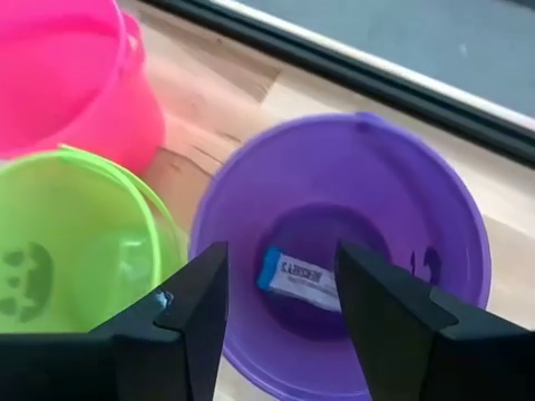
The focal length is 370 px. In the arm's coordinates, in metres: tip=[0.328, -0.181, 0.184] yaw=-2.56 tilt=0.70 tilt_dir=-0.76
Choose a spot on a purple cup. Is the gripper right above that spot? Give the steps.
Purple cup: pixel (437, 240)
Going straight down, the gripper lands at: (314, 295)
Error right in the picture ≈ 0.076 m
Error up in the picture ≈ 0.028 m
Picture right, in the arm's axes = (cos(yaw), sin(yaw)) = (cos(-2.56), sin(-2.56)) = (-0.836, -0.549)
Picture up, in the arm's axes = (-sin(yaw), cos(yaw)) = (0.549, -0.836)
Move = error right × picture right + error up × picture up = 0.076 × (-0.836, -0.549) + 0.028 × (0.549, -0.836) = (-0.048, -0.065) m
Goal = tip + move = (0.328, -0.181) + (-0.048, -0.065) = (0.280, -0.246) m
Length of the move = √((-0.048)² + (-0.065)²) = 0.081 m
Lined up (within 0.02 m)? 0.081 ≥ 0.02, so no
